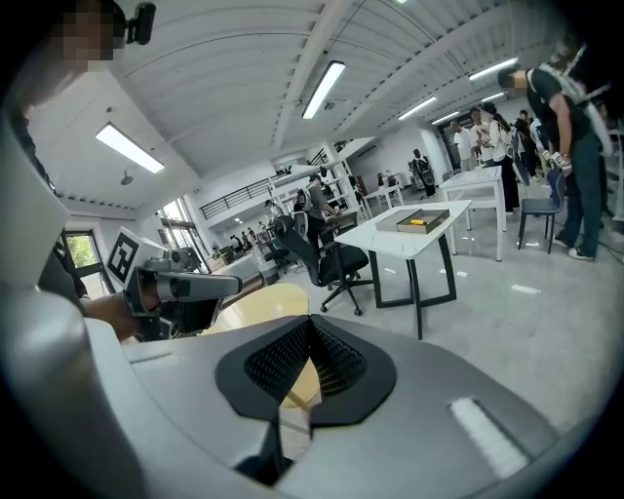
Q1. What's the depth of the spot at [252, 161] in this frame in m? No need to be exact. Answer in JSON.
A1. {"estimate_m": 3.2}

Q2. Which is nearer to us in this shot, the spot at [368, 319] or the spot at [299, 246]? Answer in JSON.
A2. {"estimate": "spot at [368, 319]"}

Q3. Assess if the spot at [205, 217] is at a larger distance from the camera than the spot at [180, 234]. Answer in JSON.
A3. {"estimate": true}

Q4. Need the closer of the spot at [379, 145] and the spot at [239, 137] to the camera. Answer in JSON.
A4. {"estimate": "spot at [239, 137]"}

Q5. Using depth, how far is the spot at [299, 246] from the spot at [379, 145] in m? No need to be exact. Answer in JSON.
A5. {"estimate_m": 6.4}

